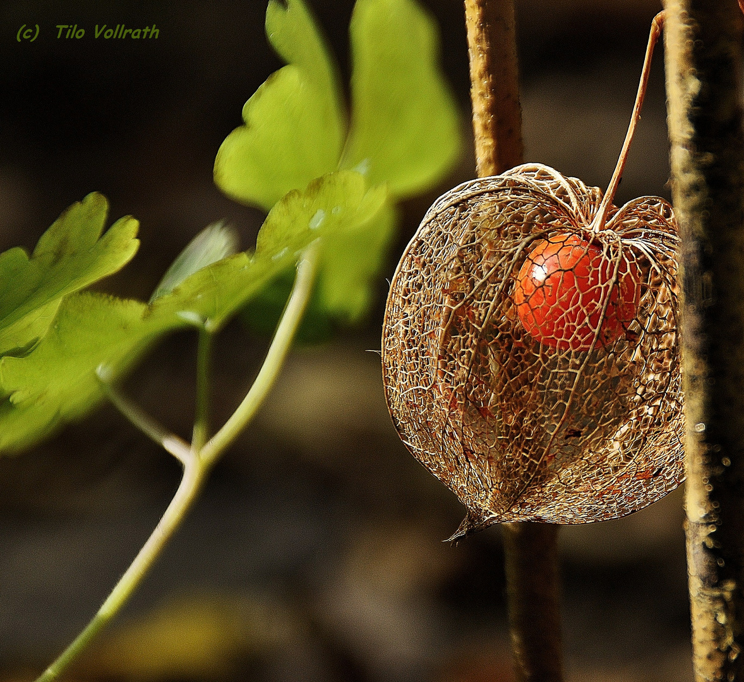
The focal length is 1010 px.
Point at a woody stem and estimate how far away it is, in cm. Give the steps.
Position in the image: (631, 127)
Edge pixels: (598, 231), (662, 11)
Span in pixels = √((662 − 598)² + (231 − 11)²) = 229 px
Real span ≈ 2.4 cm
Depth = focal length × real span / span in pixels = 1010 × 2.4 / 229 = 10.6 cm
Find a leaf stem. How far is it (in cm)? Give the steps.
Position in the image: (270, 360)
Edge pixels: (210, 465), (317, 247)
Span in pixels = √((317 − 210)² + (465 − 247)²) = 243 px
Real span ≈ 2.8 cm
Depth = focal length × real span / span in pixels = 1010 × 2.8 / 243 = 11.6 cm
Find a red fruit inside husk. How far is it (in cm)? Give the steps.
Position in the image: (575, 293)
Edge pixels: (516, 281), (636, 305)
Span in pixels = √((636 − 516)² + (305 − 281)²) = 122 px
Real span ≈ 1.3 cm
Depth = focal length × real span / span in pixels = 1010 × 1.3 / 122 = 10.8 cm
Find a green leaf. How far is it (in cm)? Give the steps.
Position in the image: (276, 247)
Edge pixels: (158, 314), (383, 187)
Span in pixels = √((383 − 158)² + (314 − 187)²) = 258 px
Real span ≈ 2.5 cm
Depth = focal length × real span / span in pixels = 1010 × 2.5 / 258 = 9.8 cm
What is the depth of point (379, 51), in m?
0.114
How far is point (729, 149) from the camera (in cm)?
8.2
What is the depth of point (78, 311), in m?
0.102
